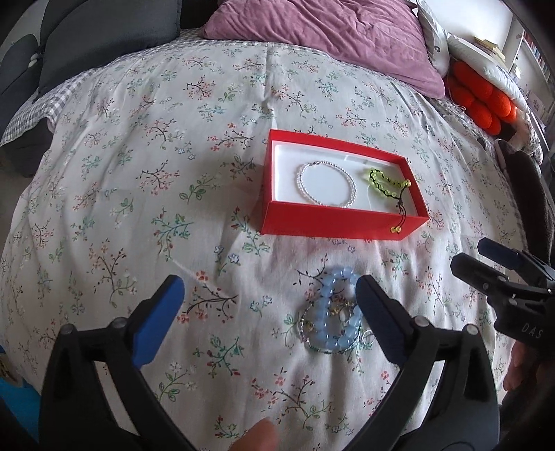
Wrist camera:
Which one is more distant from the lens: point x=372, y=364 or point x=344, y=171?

point x=344, y=171

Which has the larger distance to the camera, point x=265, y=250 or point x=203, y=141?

point x=203, y=141

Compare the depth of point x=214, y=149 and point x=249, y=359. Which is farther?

point x=214, y=149

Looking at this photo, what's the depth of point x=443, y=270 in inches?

approximately 8.3 in

